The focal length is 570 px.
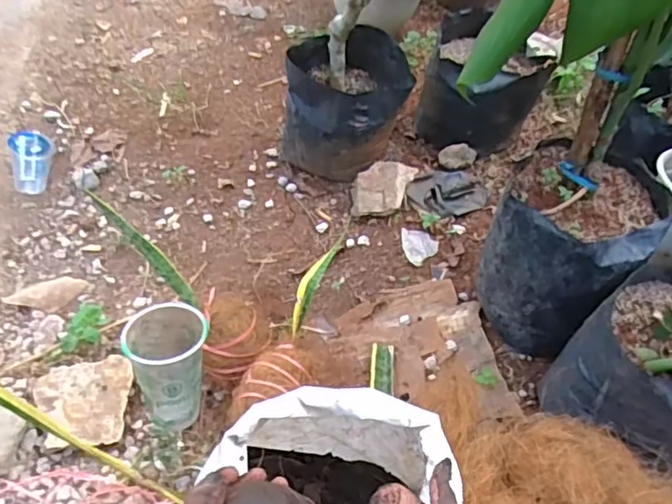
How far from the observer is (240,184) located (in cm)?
99.2

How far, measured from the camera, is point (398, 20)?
126.1cm

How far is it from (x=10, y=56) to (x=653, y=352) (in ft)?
4.044

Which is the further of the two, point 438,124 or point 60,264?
point 438,124

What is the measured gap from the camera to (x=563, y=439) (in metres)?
0.559

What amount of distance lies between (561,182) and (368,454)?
0.401 metres

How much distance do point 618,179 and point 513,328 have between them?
0.759 ft

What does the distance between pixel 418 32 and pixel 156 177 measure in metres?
0.704

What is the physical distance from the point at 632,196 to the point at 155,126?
0.815m

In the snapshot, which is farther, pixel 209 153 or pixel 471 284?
pixel 209 153

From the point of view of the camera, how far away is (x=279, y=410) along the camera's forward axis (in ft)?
1.541

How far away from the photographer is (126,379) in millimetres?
732

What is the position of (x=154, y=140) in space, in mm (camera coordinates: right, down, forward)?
(-332, -203, 1047)

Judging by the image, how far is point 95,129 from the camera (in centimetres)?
104.5

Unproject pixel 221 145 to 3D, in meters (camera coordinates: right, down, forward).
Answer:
(-0.211, -0.195, 1.054)

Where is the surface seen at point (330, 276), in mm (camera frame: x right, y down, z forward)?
(-8, 38, 875)

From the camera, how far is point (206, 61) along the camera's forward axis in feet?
3.947

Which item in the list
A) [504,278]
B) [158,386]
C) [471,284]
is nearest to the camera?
[158,386]

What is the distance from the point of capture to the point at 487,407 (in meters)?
0.702

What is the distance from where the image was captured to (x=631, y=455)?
596mm

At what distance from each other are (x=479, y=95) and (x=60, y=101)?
772 mm

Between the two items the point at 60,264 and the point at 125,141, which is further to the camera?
the point at 125,141

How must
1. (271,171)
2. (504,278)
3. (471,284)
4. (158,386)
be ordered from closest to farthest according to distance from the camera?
(158,386)
(504,278)
(471,284)
(271,171)
